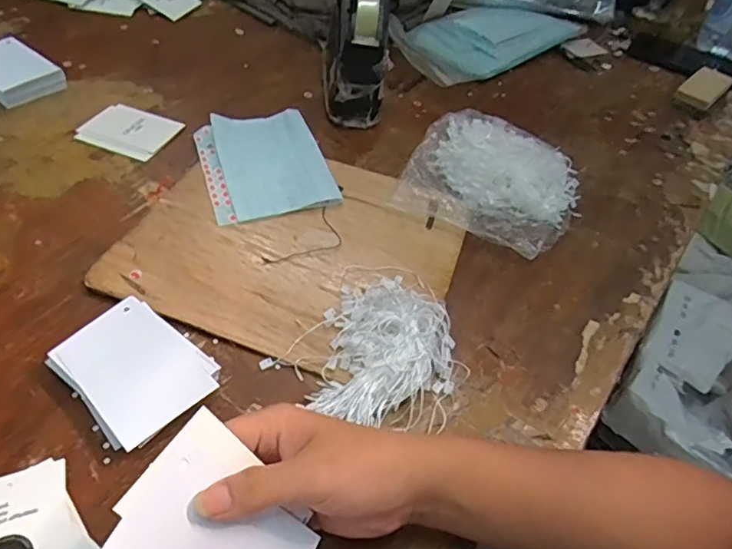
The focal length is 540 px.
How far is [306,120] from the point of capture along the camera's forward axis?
629 mm

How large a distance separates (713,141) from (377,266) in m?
0.50

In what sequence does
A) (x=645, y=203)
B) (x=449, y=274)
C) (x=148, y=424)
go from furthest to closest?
1. (x=645, y=203)
2. (x=449, y=274)
3. (x=148, y=424)

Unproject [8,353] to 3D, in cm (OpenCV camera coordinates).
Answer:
(-26.8, 5.9, 40.8)

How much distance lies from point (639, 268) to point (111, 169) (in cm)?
53.5

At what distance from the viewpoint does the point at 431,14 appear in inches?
32.50

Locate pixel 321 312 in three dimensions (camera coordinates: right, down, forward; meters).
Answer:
(-0.037, 0.032, 0.455)

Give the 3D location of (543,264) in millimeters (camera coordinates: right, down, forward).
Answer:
(168, -10, 517)

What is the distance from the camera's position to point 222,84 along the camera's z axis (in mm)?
669

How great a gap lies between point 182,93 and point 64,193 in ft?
0.66

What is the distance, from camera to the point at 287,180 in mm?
555

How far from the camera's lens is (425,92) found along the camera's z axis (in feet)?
2.32

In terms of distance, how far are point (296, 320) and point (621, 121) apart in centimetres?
52.6

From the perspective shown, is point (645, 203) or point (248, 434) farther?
point (645, 203)

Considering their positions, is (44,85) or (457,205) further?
(44,85)

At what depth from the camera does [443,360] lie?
1.415 ft

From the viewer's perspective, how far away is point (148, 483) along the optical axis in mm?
268

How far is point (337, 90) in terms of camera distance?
0.61m

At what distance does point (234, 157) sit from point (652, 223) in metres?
0.45

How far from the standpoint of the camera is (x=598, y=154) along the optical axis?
655mm

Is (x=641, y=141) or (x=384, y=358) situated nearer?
(x=384, y=358)

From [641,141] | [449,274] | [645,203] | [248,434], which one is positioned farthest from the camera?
[641,141]

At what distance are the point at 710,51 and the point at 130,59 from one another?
863 millimetres
